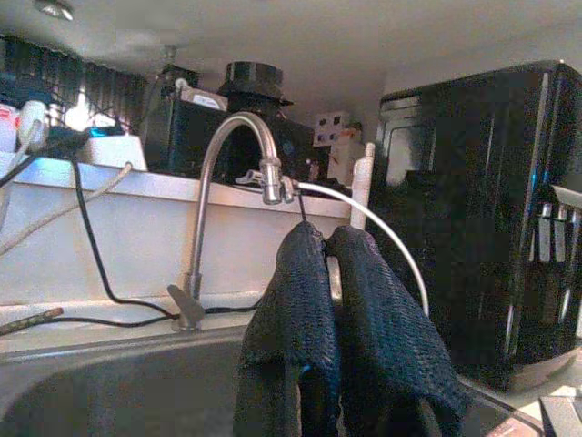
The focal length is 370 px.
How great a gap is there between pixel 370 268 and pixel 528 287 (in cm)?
53.2

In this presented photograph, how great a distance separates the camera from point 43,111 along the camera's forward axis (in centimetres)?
46.0

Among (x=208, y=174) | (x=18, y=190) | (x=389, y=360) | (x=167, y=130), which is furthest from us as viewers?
(x=167, y=130)

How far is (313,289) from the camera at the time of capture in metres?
0.07

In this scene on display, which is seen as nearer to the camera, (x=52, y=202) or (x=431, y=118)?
(x=52, y=202)

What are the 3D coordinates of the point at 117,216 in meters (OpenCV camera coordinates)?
(-0.259, -0.009, 0.531)

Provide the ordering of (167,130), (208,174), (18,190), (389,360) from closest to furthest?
1. (389,360)
2. (18,190)
3. (208,174)
4. (167,130)

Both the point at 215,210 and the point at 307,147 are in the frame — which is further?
the point at 307,147

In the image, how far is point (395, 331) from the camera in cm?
6.1

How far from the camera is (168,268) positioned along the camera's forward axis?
1.940 feet

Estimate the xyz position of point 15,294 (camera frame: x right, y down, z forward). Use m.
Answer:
(-0.361, 0.092, 0.466)

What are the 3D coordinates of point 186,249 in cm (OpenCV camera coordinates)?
(-17.9, 4.6, 60.5)

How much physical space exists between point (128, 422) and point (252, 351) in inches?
20.38

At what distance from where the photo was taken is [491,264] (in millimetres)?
513

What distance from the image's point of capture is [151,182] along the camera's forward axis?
0.54m

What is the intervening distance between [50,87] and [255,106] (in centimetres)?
37.8

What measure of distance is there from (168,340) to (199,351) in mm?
48

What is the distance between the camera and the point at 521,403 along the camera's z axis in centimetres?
48.3

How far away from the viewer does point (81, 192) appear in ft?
1.41

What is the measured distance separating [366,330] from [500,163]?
0.53m

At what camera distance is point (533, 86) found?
1.563 feet

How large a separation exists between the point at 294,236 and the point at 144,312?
54.1cm

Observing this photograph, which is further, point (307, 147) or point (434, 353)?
point (307, 147)
